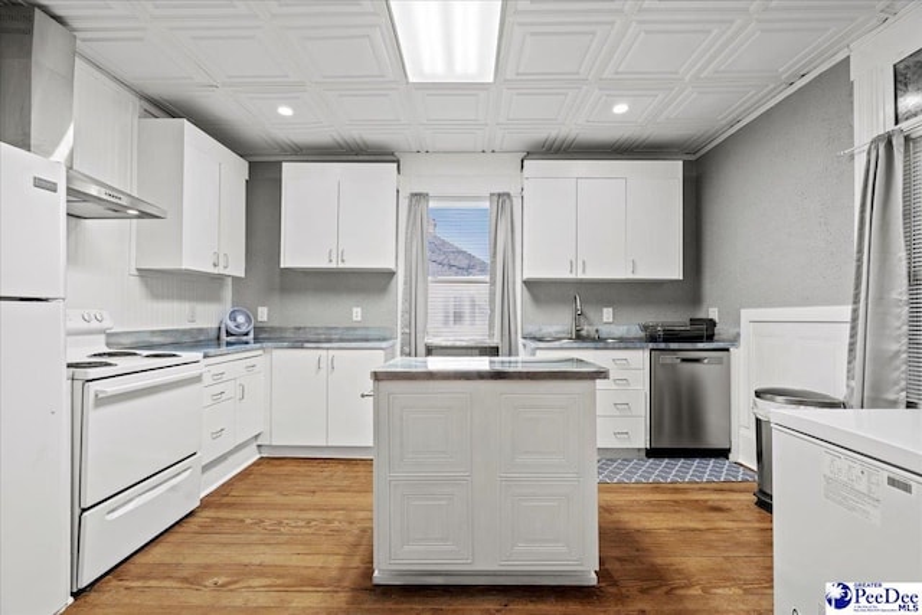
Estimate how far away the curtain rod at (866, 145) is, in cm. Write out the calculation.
Endpoints: (841, 156), (902, 129)
Actual size ≈ 35.2 cm
Size in the image = √((902 - 841)² + (156 - 129)²) = 67 px
Focal length ≈ 490 px
Depth = focal length · actual size / size in the image = 490 · 35.2 / 67 = 257.4 cm
